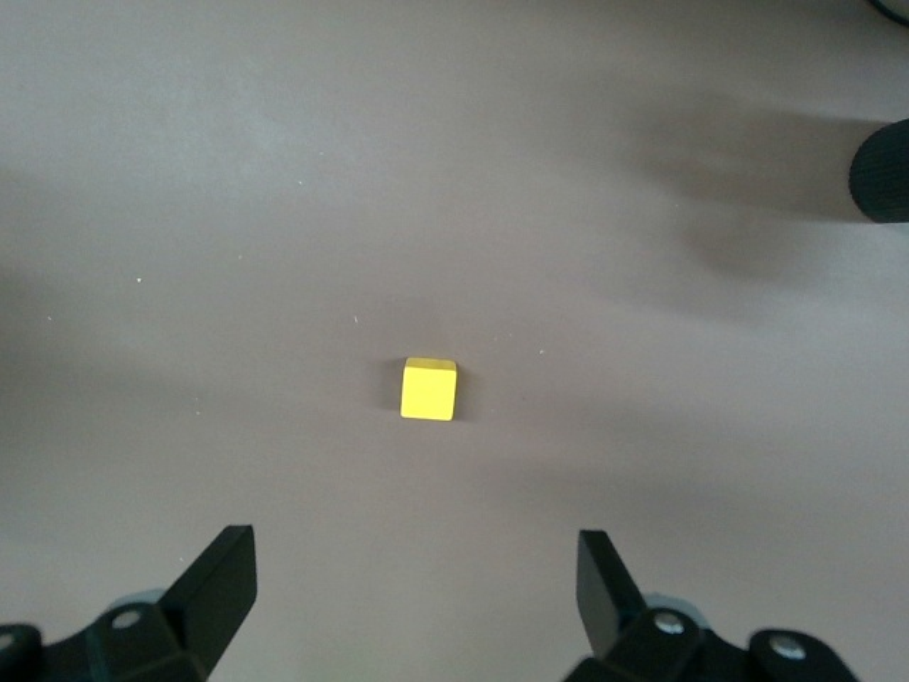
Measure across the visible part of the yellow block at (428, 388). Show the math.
Real span: about 5.0 cm
Opposite edges: (402, 387), (454, 390)
Span in pixels = sqrt((454 - 402)^2 + (390 - 387)^2) = 52 px
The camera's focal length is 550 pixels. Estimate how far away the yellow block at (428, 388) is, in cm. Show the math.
Depth = focal length * real span / span in pixels = 550 * 5.0 / 52 = 52.9 cm
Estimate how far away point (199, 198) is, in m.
0.534
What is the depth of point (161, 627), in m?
0.108
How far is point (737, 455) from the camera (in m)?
0.580
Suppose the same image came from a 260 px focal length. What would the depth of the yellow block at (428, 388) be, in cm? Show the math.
Depth = focal length * real span / span in pixels = 260 * 5.0 / 52 = 25.0 cm
